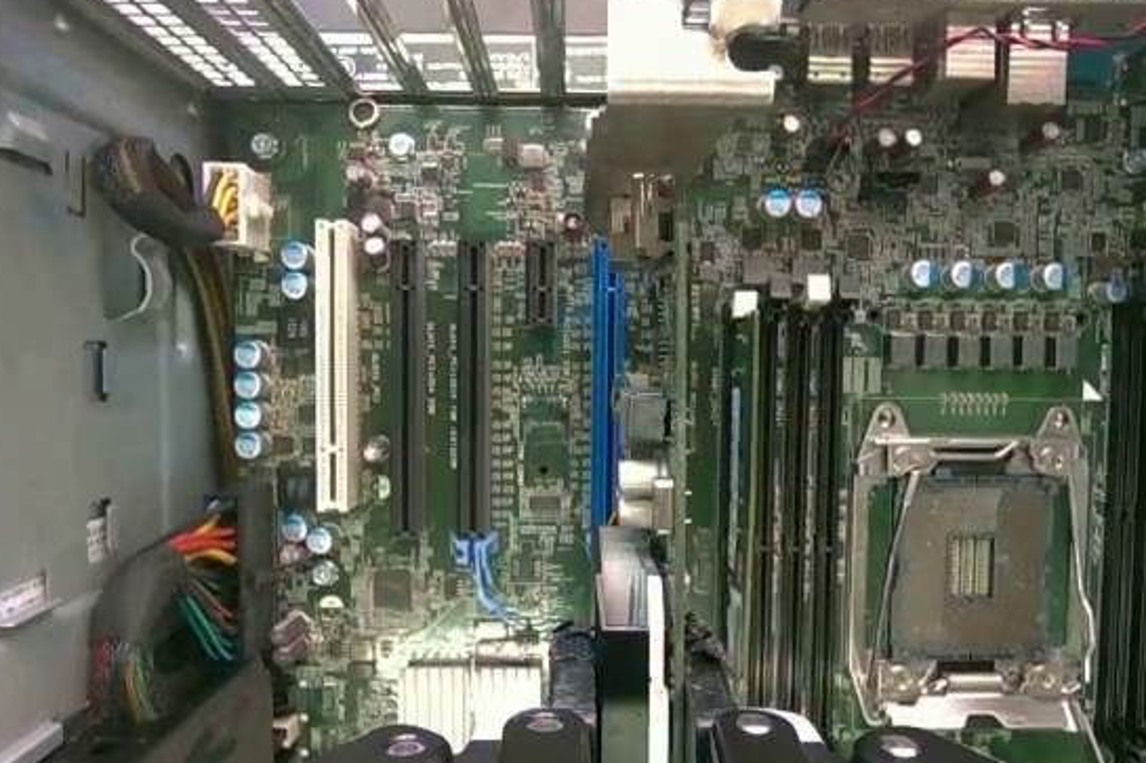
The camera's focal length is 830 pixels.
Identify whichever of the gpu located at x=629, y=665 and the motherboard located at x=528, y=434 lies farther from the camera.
The motherboard.
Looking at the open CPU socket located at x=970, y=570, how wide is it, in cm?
About 7.5 cm.
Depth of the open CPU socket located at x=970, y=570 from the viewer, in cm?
About 26.1 cm.
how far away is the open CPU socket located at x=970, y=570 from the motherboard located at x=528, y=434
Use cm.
About 14.6 cm.
